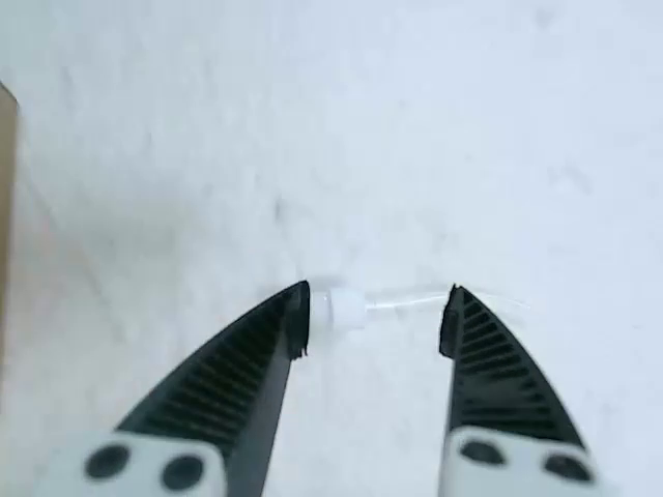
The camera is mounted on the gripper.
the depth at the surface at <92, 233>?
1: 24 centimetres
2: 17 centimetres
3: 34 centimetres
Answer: 1
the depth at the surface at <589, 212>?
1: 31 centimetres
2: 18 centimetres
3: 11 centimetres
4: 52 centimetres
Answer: 1
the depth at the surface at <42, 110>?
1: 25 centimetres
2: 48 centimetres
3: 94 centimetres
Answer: 1
